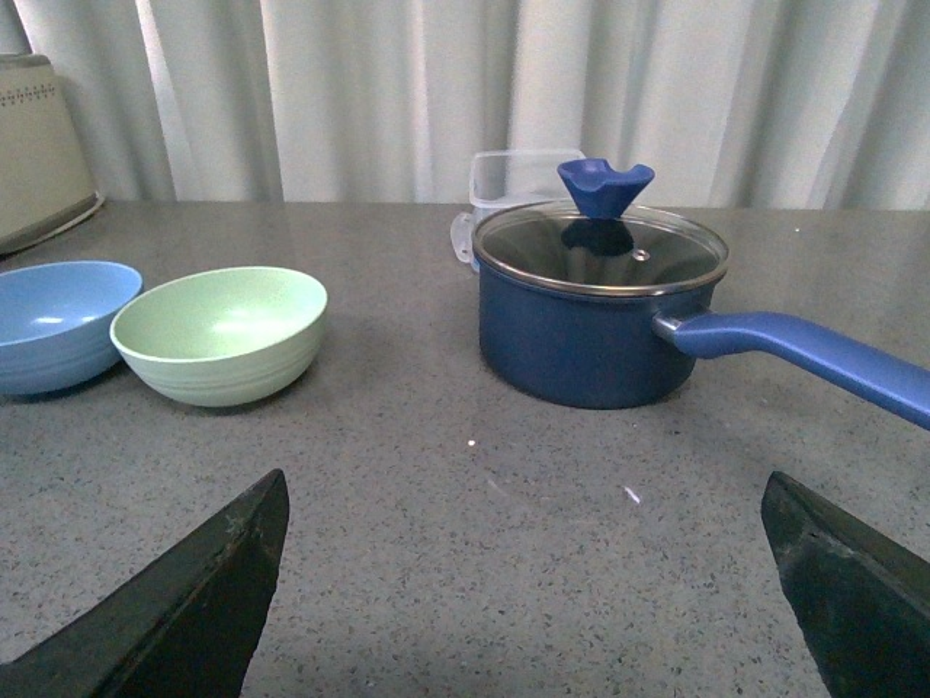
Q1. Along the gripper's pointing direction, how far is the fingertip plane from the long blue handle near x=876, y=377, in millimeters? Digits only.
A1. 129

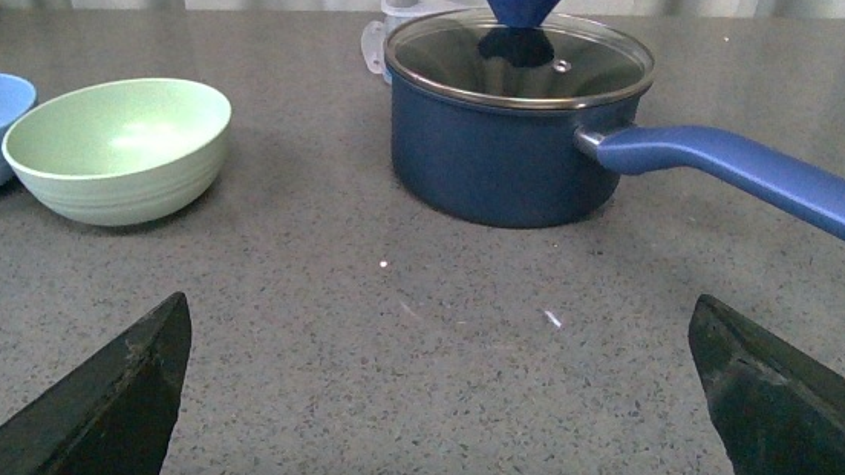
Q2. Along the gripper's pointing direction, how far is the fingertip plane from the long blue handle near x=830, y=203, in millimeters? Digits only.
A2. 123

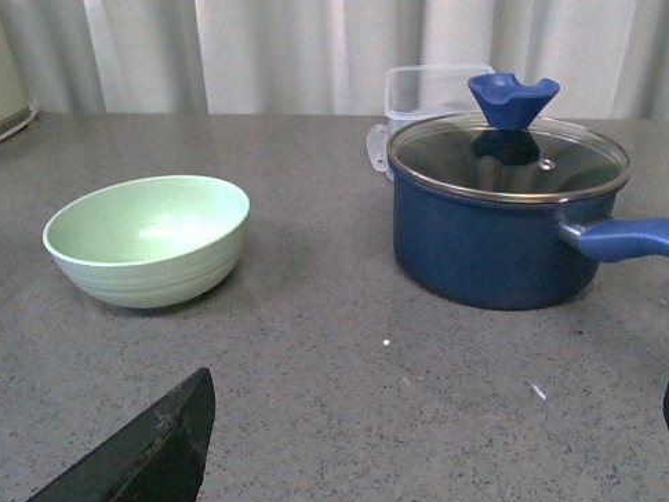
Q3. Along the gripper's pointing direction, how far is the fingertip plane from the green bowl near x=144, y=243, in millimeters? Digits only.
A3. 304

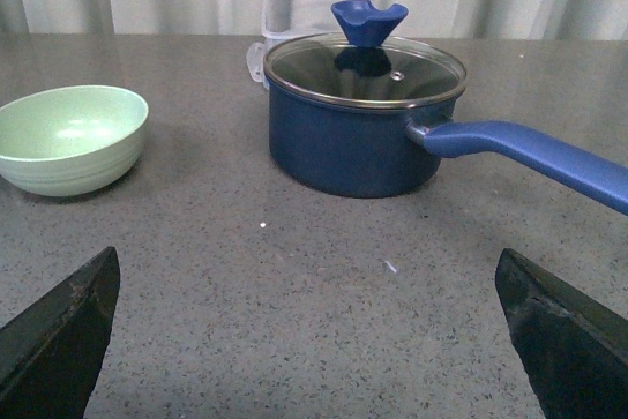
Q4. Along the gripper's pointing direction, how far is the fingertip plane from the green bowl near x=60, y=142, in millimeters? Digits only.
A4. 304

